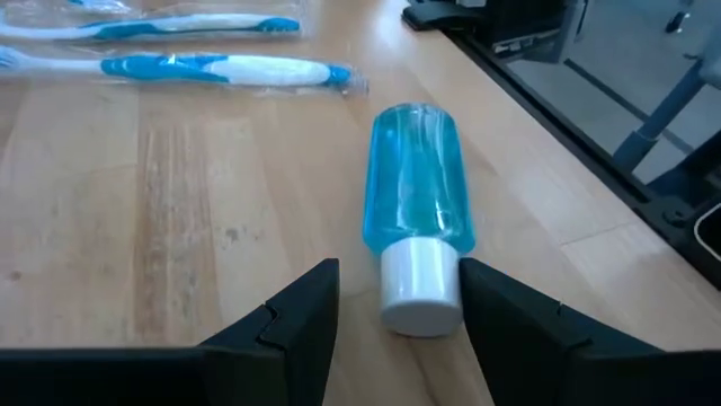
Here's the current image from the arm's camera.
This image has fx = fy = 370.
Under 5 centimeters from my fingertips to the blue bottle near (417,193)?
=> yes
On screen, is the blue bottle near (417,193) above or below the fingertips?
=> above
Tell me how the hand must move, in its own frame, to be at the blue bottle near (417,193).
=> 0.7 centimeters right, 2.0 centimeters up, 1.2 centimeters forward
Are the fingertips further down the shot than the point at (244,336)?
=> no
